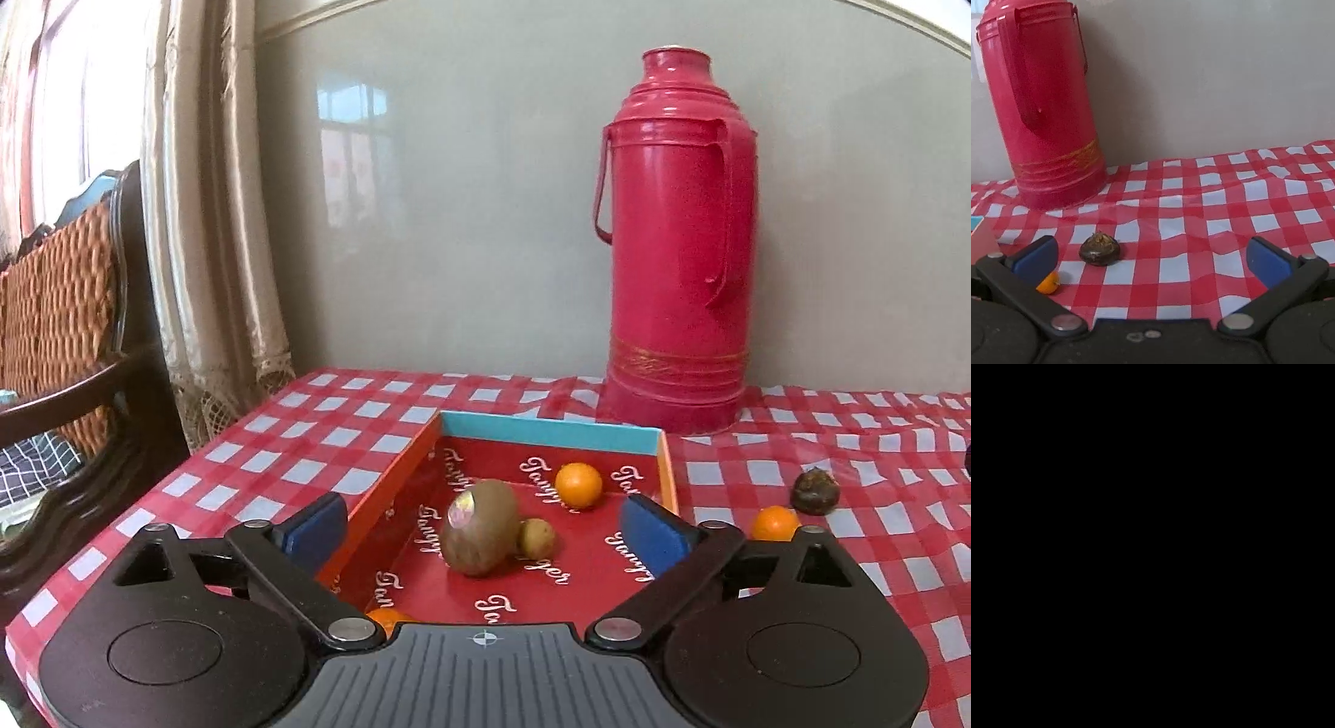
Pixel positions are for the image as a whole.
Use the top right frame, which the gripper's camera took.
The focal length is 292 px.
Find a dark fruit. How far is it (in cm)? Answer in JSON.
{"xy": [1100, 249], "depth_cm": 28.8}
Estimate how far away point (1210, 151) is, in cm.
51.9
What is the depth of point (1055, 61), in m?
0.340
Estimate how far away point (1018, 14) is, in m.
0.283
